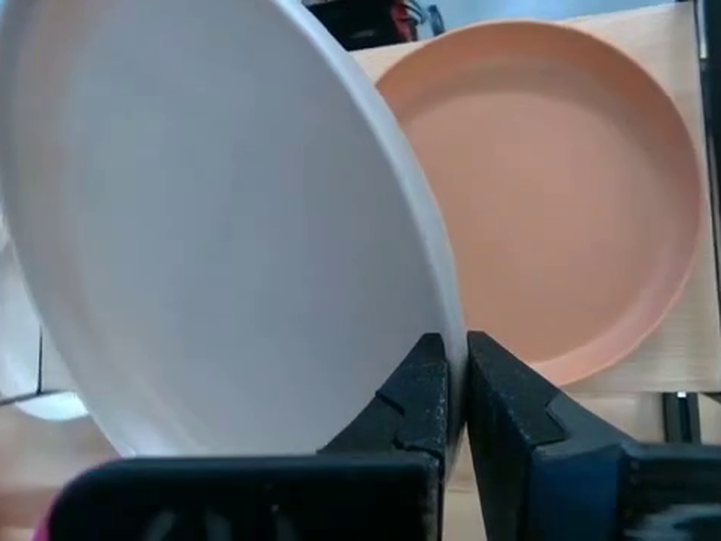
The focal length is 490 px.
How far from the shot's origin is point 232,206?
0.145m

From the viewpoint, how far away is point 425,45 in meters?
0.257

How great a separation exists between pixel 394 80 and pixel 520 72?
0.223 feet

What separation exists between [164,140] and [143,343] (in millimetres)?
76

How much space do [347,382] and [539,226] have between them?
6.17 inches

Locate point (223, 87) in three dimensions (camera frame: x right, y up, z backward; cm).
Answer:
(-3.5, 4.8, -13.1)

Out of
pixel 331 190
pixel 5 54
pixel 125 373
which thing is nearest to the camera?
pixel 331 190

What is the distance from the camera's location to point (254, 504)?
3.6 centimetres

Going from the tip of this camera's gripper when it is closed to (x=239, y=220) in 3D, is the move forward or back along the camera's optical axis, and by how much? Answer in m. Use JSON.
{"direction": "forward", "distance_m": 0.038}

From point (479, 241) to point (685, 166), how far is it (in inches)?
4.08

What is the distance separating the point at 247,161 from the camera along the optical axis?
135mm

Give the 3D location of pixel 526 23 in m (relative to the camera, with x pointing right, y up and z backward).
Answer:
(0.084, 0.125, -0.239)

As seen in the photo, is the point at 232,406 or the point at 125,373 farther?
the point at 125,373

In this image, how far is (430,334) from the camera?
0.103 metres

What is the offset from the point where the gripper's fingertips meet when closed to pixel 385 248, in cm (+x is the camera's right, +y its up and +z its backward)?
(-1.6, 2.4, -0.7)

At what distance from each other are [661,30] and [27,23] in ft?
0.887

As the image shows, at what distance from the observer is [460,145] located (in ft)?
0.860

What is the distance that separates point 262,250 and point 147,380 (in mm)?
82

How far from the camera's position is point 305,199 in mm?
127

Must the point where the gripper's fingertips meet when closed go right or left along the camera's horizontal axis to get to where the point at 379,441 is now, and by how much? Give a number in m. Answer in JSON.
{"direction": "left", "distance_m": 0.019}

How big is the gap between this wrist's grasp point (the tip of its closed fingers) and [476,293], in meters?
0.152

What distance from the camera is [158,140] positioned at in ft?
0.500

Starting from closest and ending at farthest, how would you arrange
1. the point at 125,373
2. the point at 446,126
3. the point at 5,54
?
1. the point at 5,54
2. the point at 125,373
3. the point at 446,126

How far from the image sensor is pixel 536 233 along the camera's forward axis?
0.808 ft

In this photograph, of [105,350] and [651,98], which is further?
[651,98]

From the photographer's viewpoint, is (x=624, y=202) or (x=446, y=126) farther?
(x=446, y=126)

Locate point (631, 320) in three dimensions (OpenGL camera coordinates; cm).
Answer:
(13.2, -2.4, -22.4)
